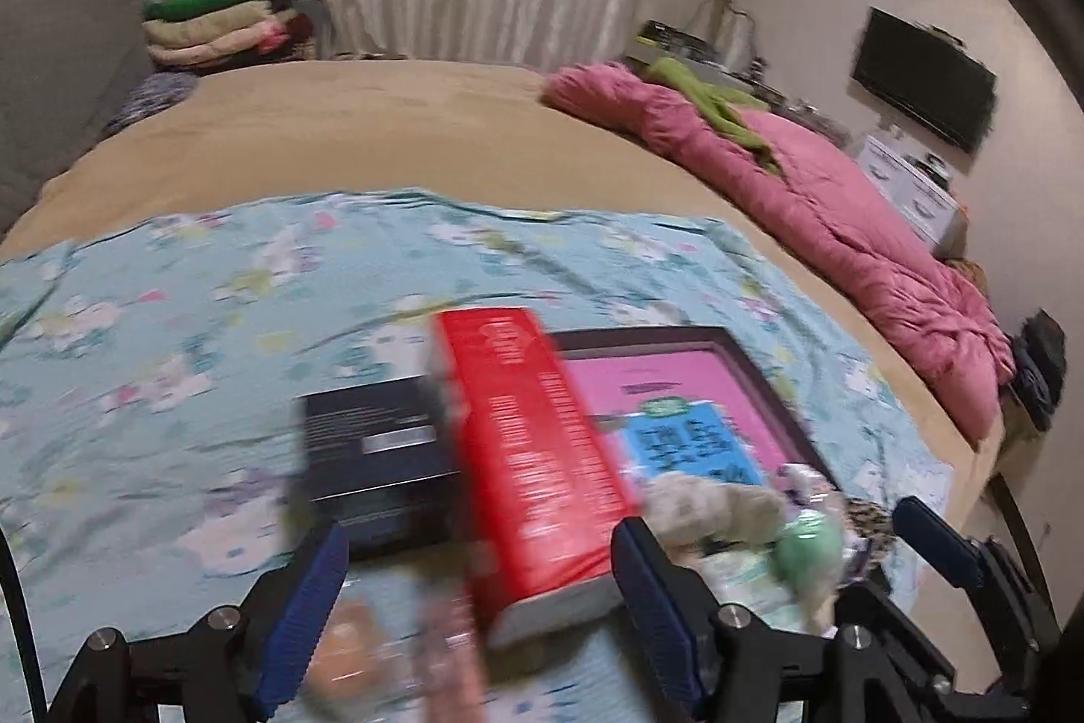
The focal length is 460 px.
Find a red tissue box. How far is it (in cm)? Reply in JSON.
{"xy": [547, 501], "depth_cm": 19.6}
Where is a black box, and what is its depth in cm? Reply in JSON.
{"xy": [381, 470], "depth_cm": 22.1}
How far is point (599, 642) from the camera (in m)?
0.24
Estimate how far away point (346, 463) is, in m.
0.22
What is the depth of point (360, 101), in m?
0.84
